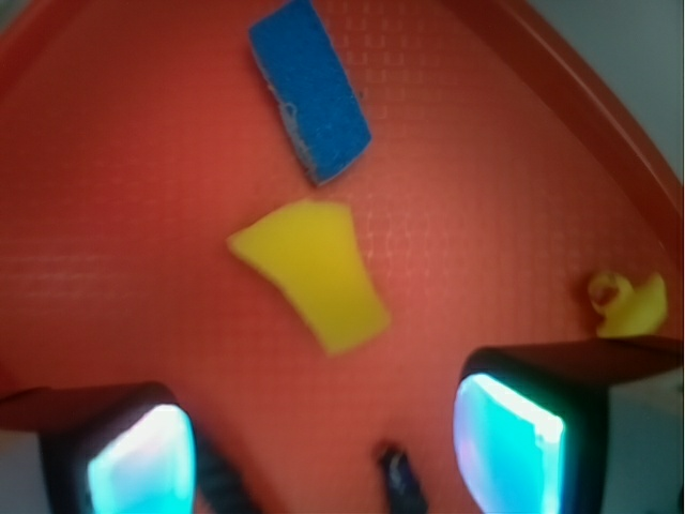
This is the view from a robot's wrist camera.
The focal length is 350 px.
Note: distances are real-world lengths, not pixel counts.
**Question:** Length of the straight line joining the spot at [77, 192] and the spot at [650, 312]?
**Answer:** 247 millimeters.

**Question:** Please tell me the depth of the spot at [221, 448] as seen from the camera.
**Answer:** 149 millimeters.

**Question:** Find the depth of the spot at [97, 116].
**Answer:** 150 millimeters.

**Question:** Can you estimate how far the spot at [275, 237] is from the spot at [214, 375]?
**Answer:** 73 millimeters.

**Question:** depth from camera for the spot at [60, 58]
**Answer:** 149 millimeters.

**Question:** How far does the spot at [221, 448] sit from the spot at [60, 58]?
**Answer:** 191 millimeters.

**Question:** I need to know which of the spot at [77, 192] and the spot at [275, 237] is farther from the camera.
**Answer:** The spot at [77, 192].

